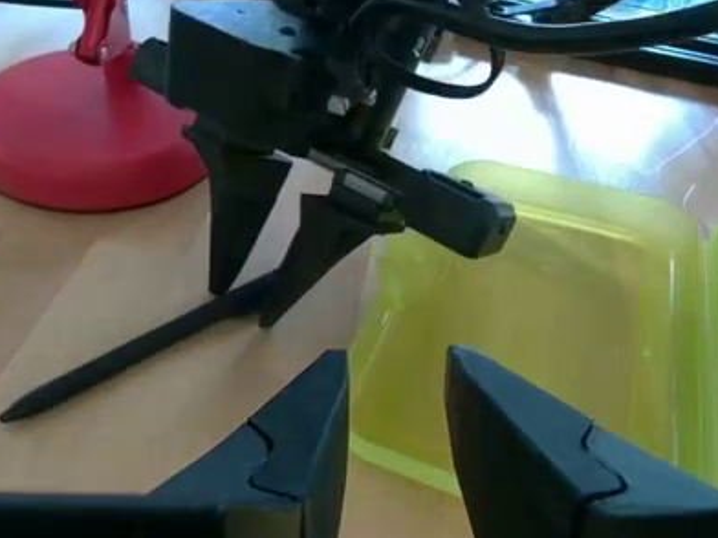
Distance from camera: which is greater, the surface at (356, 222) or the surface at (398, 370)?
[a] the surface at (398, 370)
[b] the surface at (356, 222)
[a]
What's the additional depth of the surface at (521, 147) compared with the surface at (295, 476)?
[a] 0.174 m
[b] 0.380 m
[b]
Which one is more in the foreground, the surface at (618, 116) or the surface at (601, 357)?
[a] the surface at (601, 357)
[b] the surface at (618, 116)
[a]
